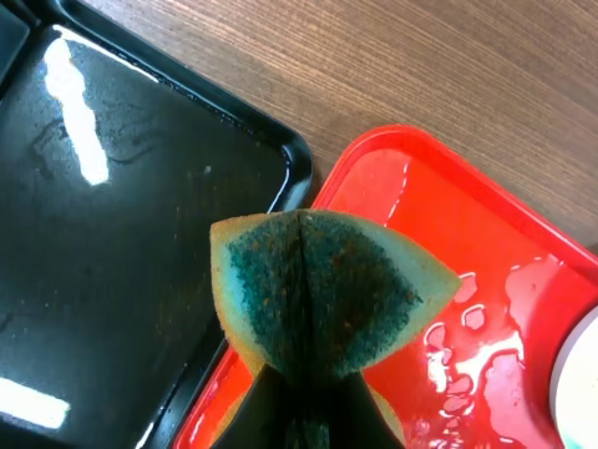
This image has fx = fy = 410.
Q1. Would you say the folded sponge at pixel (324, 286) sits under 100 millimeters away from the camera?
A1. Yep

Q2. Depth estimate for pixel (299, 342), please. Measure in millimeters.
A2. 80 millimeters

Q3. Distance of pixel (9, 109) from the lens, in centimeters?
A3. 24.0 centimeters

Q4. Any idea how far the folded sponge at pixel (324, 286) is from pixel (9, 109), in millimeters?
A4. 248 millimeters

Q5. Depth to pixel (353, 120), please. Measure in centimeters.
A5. 28.3 centimeters

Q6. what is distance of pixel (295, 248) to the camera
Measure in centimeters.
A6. 8.5 centimeters

